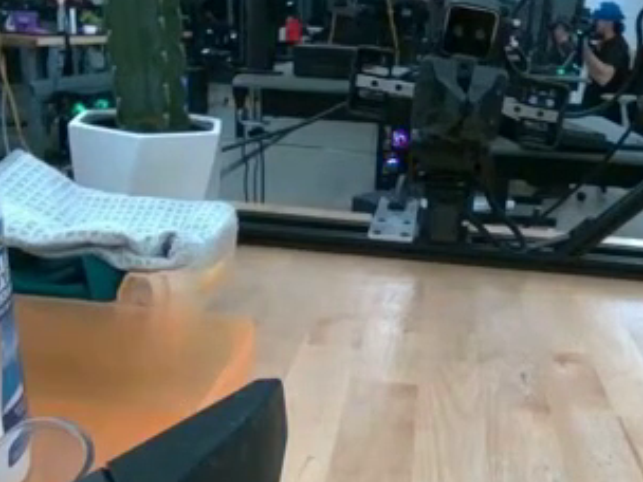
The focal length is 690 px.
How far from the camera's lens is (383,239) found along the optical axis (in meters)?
0.770

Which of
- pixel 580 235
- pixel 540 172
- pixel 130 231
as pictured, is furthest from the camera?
pixel 540 172

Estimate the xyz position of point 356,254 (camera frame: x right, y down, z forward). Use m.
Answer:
(0.041, 0.016, 0.775)

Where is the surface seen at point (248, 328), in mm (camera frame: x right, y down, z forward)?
(-42, 53, 419)

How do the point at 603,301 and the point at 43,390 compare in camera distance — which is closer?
the point at 43,390

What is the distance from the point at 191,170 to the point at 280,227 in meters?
0.176

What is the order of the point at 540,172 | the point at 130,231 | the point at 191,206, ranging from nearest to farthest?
1. the point at 130,231
2. the point at 191,206
3. the point at 540,172

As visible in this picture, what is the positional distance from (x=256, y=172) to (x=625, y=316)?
826 mm

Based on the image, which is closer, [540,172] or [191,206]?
[191,206]

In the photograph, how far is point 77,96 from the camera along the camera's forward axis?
13.375ft

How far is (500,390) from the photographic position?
0.487 m

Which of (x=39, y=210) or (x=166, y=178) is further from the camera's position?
(x=166, y=178)

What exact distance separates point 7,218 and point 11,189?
4.8 cm

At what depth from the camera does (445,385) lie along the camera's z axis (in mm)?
490

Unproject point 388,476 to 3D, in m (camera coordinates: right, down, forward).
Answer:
(0.038, 0.136, 0.387)

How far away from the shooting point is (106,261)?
0.471m

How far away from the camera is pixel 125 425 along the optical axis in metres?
0.434

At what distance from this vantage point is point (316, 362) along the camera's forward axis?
52.3 cm

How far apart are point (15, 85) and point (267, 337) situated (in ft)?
12.526

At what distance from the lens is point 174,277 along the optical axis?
47.2 centimetres

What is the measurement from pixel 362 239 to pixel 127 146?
270mm

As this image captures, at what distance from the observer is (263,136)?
48.41 inches

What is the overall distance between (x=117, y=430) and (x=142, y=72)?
0.342 metres
